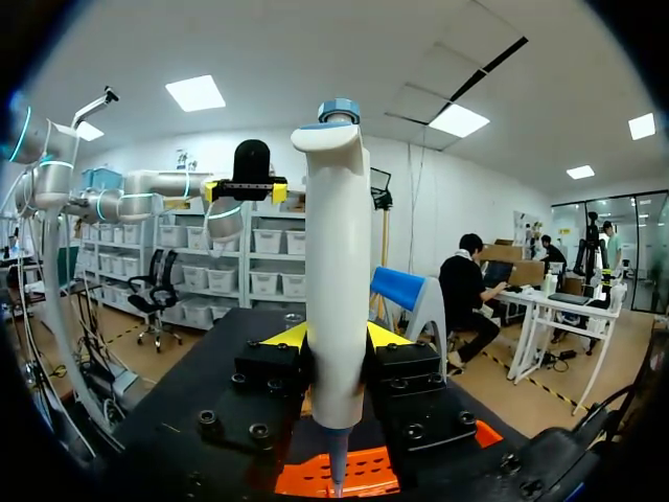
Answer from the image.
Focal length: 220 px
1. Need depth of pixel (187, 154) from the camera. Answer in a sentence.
Measured from the camera, pixel (187, 154) is 240.4cm away.
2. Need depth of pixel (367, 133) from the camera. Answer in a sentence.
Measured from the camera, pixel (367, 133) is 276.1cm away.
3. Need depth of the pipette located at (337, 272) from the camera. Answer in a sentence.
Measured from the camera, the pipette located at (337, 272) is 7.5cm away.
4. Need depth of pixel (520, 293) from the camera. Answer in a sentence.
Measured from the camera, pixel (520, 293) is 133.3cm away.
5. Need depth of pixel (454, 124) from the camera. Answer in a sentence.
Measured from the camera, pixel (454, 124) is 217.7cm away.
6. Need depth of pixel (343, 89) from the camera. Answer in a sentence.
Measured from the camera, pixel (343, 89) is 183.6cm away.
